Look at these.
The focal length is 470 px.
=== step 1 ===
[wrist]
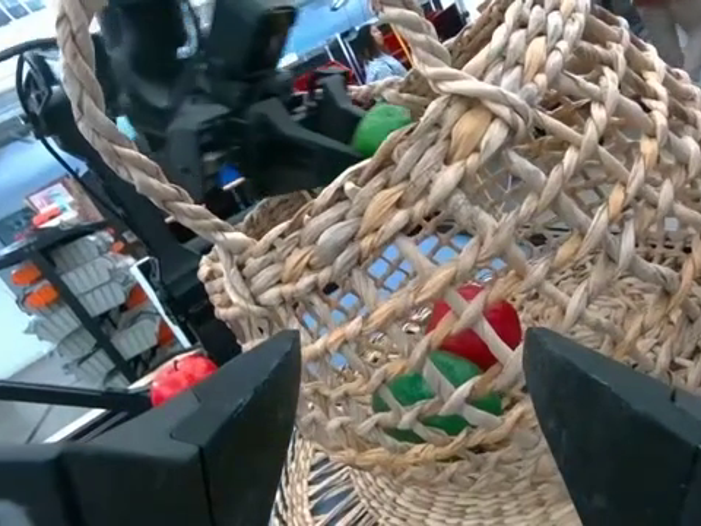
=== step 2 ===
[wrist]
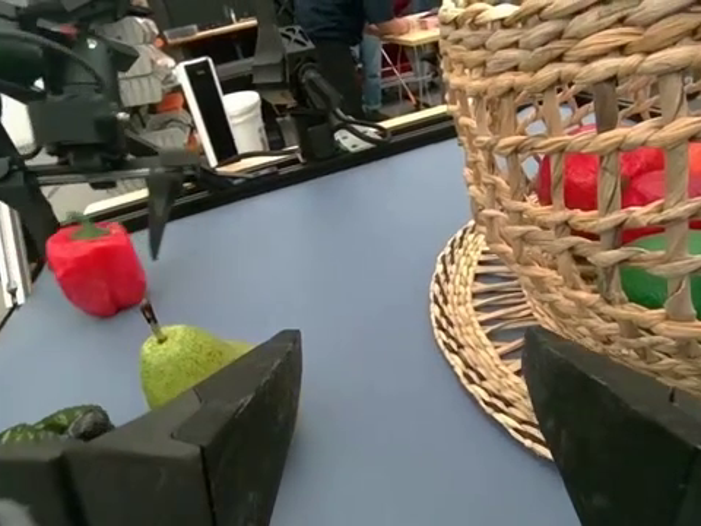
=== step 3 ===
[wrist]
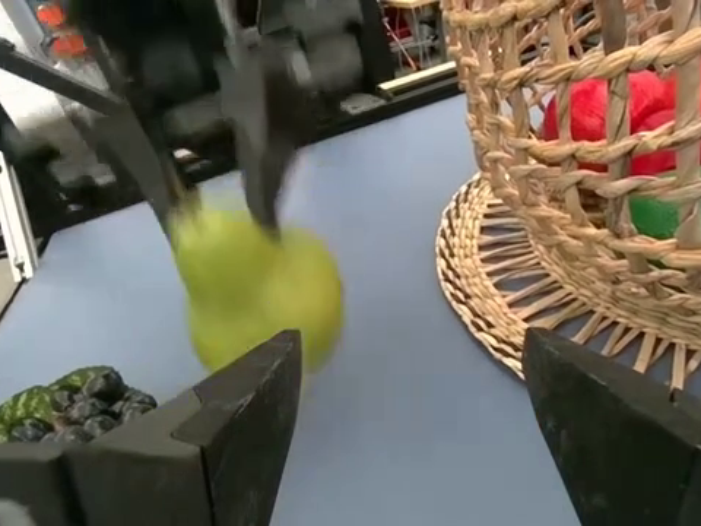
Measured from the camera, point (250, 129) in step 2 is 248 cm away.
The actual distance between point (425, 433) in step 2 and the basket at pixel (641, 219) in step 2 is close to 15 cm.
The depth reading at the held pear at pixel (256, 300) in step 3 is 21 cm.
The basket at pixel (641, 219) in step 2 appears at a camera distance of 15 cm.
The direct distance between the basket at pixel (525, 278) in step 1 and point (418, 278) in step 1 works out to 4 cm.
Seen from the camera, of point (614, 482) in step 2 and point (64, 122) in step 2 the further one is point (64, 122) in step 2.
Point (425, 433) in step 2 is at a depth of 24 cm.
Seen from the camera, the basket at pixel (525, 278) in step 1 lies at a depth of 16 cm.
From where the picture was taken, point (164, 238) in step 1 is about 63 cm away.
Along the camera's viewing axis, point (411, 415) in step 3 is 23 cm out.
